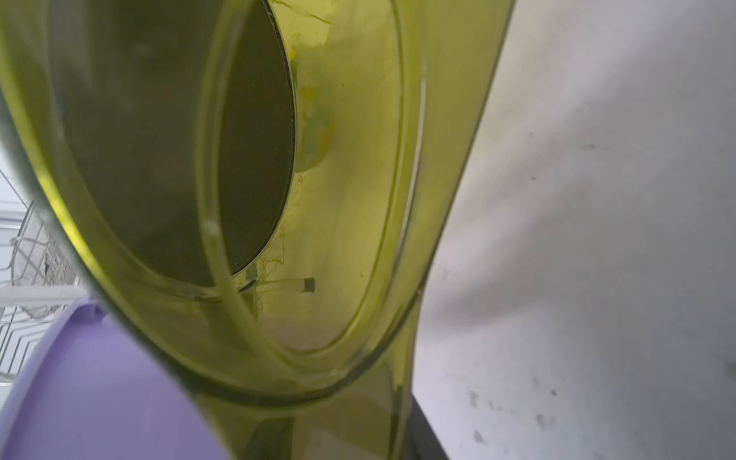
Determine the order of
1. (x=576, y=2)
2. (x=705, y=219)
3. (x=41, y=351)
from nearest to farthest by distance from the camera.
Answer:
(x=705, y=219) < (x=576, y=2) < (x=41, y=351)

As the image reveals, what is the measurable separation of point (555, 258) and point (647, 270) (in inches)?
0.95

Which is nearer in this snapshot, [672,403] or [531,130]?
[672,403]

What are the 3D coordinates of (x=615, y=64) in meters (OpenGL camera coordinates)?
(0.072, 0.046, -0.098)

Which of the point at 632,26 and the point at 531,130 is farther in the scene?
the point at 531,130

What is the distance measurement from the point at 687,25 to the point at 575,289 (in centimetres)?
7.0

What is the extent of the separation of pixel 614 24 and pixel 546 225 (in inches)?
2.31

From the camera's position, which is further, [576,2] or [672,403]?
[576,2]

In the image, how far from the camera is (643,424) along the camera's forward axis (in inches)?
3.57

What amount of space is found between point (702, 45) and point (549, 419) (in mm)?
106

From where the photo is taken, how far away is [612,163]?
99 mm

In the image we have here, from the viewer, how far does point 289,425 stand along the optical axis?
75mm

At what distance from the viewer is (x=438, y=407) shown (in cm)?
15.8

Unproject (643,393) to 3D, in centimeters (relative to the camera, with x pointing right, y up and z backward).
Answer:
(7.1, -4.0, -9.1)

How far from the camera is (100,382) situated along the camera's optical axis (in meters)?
0.144

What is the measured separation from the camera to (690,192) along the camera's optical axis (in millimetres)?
84

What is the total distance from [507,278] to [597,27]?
3.21 inches

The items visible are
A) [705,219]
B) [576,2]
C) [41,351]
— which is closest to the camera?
[705,219]

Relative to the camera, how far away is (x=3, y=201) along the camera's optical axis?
0.610m

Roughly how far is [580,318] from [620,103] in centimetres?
6.0

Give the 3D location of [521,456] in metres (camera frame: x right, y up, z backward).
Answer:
(0.053, -0.074, -0.119)

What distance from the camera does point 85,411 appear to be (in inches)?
5.29

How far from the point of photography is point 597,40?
10.2cm
